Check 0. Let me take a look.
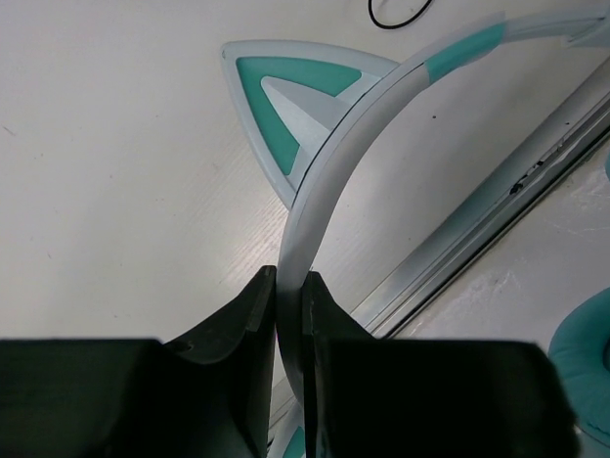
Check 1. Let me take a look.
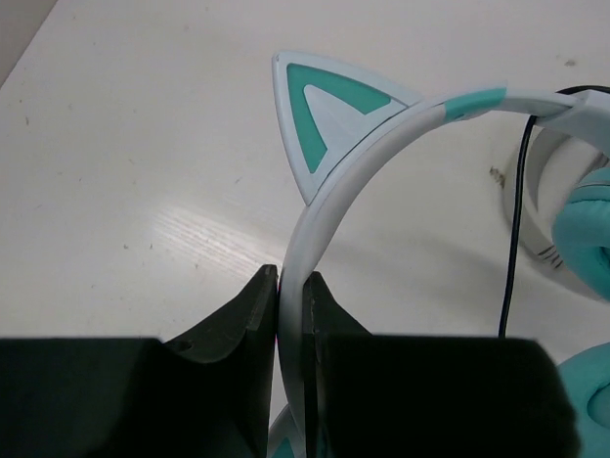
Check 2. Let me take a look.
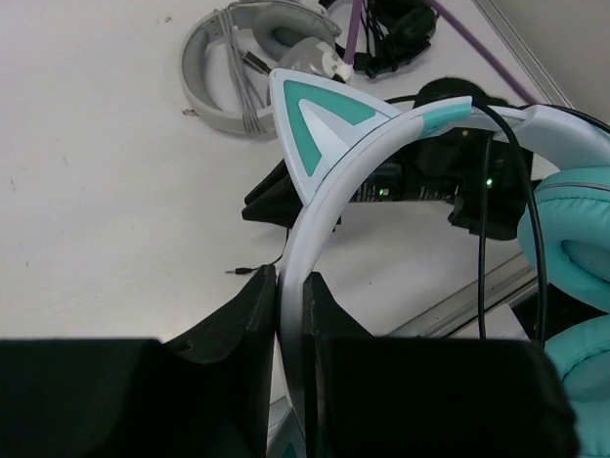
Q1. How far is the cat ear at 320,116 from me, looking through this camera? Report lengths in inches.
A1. 5.4

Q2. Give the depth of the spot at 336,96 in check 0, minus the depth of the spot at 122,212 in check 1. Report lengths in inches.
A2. -11.1

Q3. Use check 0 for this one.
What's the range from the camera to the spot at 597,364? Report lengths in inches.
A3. 6.1

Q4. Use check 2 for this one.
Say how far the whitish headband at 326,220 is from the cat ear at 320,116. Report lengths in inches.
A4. 1.5

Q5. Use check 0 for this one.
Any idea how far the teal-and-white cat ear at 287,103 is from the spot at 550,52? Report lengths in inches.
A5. 11.0

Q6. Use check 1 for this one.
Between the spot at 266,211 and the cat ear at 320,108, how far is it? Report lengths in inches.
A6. 10.7

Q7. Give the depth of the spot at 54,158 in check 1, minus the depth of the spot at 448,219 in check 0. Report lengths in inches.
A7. 3.2

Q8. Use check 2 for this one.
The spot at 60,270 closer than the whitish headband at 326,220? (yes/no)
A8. No.

